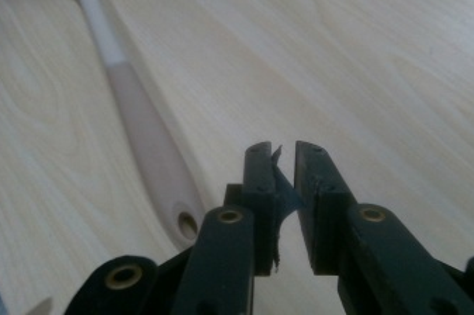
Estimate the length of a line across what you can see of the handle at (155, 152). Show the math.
Actual size: about 2.4 cm
Edges: (136, 161), (175, 144)
Apparent size = sqrt((175 - 136)^2 + (161 - 144)^2) = 43 px
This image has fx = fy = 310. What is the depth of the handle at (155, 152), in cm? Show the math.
Distance = focal length * actual size / apparent size = 310 * 2.4 / 43 = 17.3 cm
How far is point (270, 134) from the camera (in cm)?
18.2
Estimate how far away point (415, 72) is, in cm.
19.6
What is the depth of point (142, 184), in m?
0.17
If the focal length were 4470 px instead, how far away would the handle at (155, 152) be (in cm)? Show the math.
Distance = focal length * actual size / apparent size = 4470 * 2.4 / 43 = 249.5 cm
